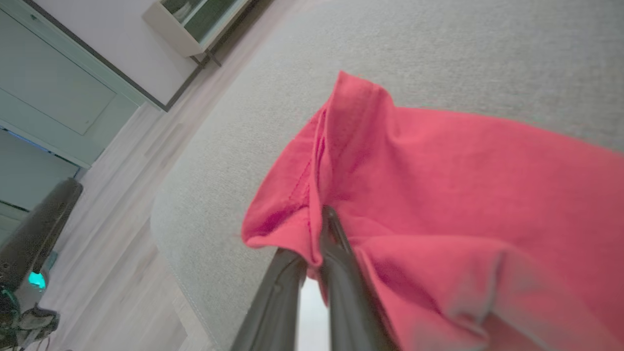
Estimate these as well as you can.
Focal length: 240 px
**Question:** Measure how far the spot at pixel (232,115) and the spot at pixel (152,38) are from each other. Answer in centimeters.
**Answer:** 205.6 cm

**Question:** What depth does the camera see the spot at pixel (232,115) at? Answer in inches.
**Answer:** 15.3 in

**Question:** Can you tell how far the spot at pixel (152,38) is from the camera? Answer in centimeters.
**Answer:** 186.8 cm

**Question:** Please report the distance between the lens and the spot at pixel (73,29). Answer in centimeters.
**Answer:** 154.3 cm

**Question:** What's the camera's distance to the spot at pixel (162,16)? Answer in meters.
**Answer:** 1.651 m

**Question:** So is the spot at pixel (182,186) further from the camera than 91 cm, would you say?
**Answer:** no

